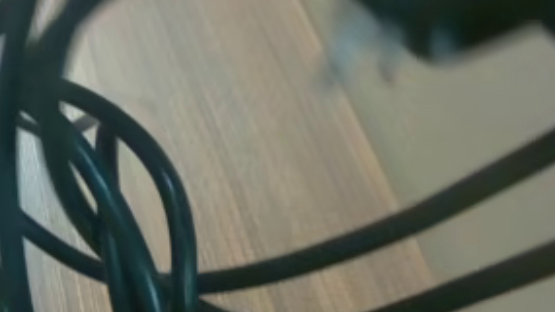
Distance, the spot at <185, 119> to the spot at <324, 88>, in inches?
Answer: 9.2 inches
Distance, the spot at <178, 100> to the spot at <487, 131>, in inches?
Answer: 11.9 inches
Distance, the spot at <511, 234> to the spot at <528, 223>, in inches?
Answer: 0.7 inches
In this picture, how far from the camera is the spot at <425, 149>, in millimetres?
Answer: 686 millimetres
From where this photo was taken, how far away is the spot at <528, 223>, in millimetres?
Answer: 611 millimetres
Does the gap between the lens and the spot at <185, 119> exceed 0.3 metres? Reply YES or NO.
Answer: YES
